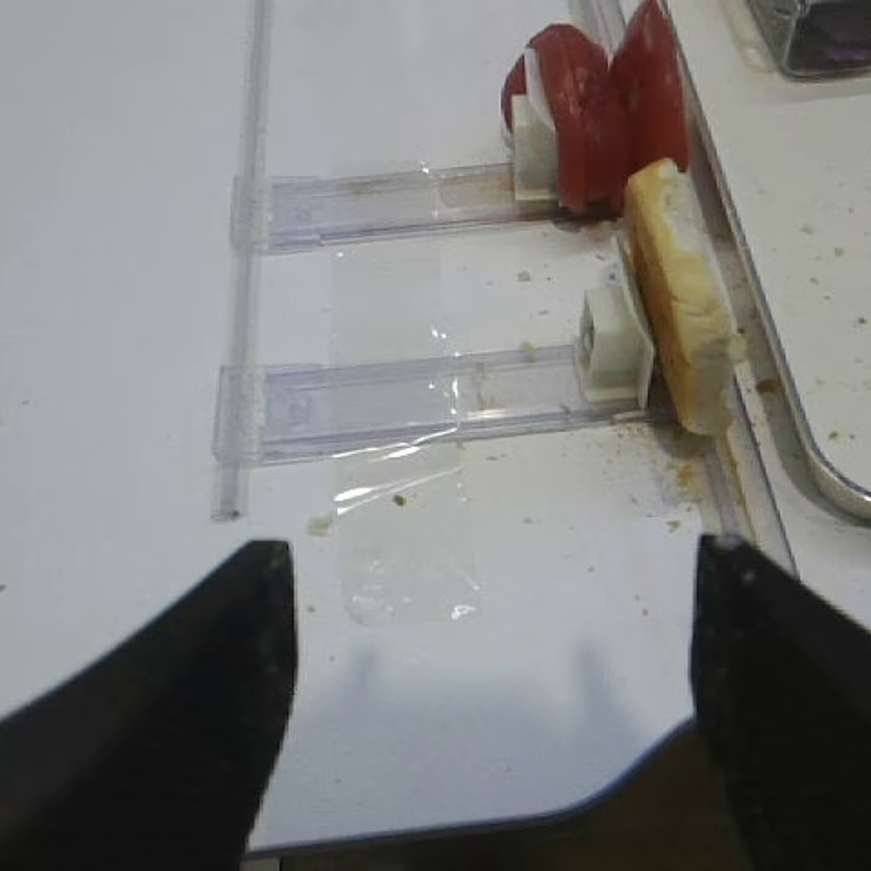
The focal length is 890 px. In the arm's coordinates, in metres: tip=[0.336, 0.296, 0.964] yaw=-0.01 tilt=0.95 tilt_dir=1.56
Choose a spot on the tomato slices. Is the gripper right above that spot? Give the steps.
Tomato slices: pixel (605, 113)
Going straight down, the gripper lands at: (491, 799)
Error right in the image ≈ 0.047 m
Error up in the image ≈ 0.231 m
Image right, in the arm's axes = (cos(yaw), sin(yaw)) = (cos(-0.01), sin(-0.01)) = (1.000, -0.010)
Image up, in the arm's axes = (-sin(yaw), cos(yaw)) = (0.010, 1.000)
Move = error right × image right + error up × image up = 0.047 × (1.000, -0.010) + 0.231 × (0.010, 1.000) = (0.049, 0.231) m
Target = tip + move = (0.336, 0.296) + (0.049, 0.231) = (0.385, 0.527) m
Length of the move = √(0.049² + 0.231²) = 0.236 m
Lined up (within 0.02 m)? 0.236 ≥ 0.02, so no
